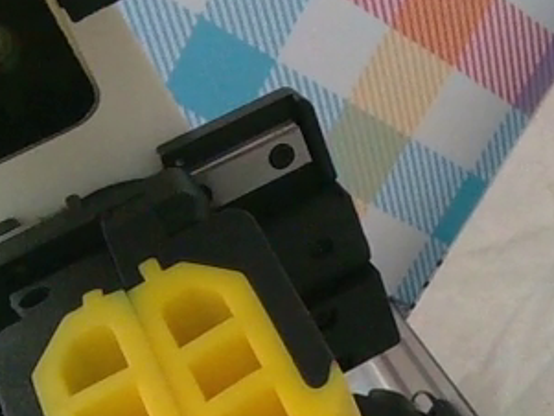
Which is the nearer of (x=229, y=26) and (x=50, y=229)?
(x=50, y=229)

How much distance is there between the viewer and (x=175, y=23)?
0.733 metres

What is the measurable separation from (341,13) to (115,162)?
629mm

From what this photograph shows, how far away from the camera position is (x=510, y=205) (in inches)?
28.23

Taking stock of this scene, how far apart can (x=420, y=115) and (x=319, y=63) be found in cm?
12.9

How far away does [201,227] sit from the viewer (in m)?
0.135

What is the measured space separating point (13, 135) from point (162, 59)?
629 mm

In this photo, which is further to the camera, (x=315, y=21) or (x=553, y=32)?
(x=553, y=32)

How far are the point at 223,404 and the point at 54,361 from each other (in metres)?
0.032

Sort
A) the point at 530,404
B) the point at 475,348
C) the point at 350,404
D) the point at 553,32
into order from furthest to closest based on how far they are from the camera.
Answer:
the point at 553,32 → the point at 475,348 → the point at 530,404 → the point at 350,404

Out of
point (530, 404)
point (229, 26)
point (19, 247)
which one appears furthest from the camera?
point (229, 26)

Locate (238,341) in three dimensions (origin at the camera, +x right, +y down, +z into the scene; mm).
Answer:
(-6, 22, 118)

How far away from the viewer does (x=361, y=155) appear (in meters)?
0.809

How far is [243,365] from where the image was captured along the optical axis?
0.118 meters

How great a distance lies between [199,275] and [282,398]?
2.9cm

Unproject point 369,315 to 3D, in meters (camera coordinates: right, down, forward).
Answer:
(0.023, 0.027, 0.176)

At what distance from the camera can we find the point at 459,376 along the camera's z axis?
66.7cm

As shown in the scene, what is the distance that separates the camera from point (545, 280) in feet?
2.036

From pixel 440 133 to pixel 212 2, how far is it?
0.937 ft

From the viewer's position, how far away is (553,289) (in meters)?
0.606

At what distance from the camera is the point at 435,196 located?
2.758ft

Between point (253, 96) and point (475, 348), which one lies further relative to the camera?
point (253, 96)

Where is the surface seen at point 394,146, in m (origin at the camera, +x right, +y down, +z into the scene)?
(0.132, -0.067, 0.813)
